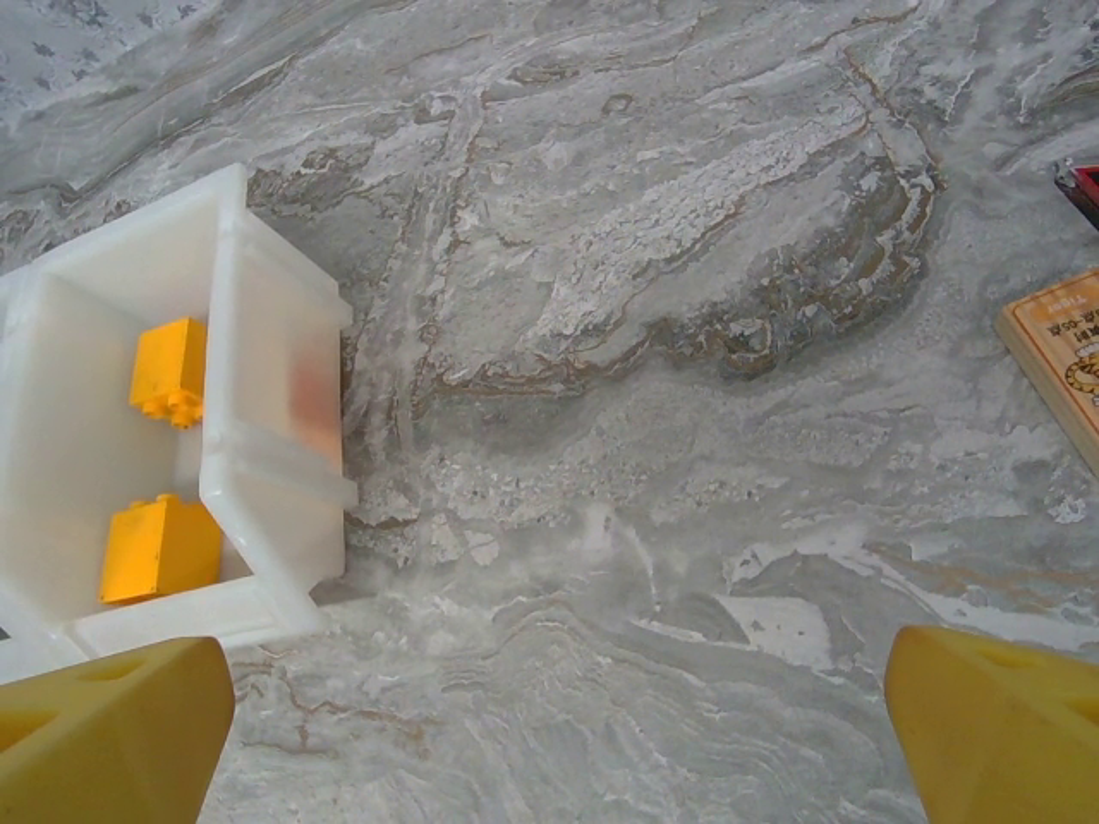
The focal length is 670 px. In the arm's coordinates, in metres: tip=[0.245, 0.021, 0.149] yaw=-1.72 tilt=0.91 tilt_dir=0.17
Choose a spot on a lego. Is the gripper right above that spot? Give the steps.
Lego: pixel (169, 364)
Going straight down, the gripper lands at: (722, 682)
Gap right in the image: about -0.231 m
Gap up in the image: about 0.142 m
Image right, in the arm's axes = (cos(yaw), sin(yaw)) = (cos(-1.72), sin(-1.72)) = (-0.149, -0.989)
Image up, in the arm's axes = (-sin(yaw), cos(yaw)) = (0.989, -0.149)
Move = gap right * image right + gap up * image up = -0.231 * (-0.149, -0.989) + 0.142 * (0.989, -0.149) = (0.175, 0.207) m
Target = tip + move = (0.245, 0.021) + (0.175, 0.207) = (0.420, 0.228) m
Length of the move = sqrt(0.175^2 + 0.207^2) = 0.271 m
Lined up (within 0.02 m)? 0.271 >= 0.02, so no
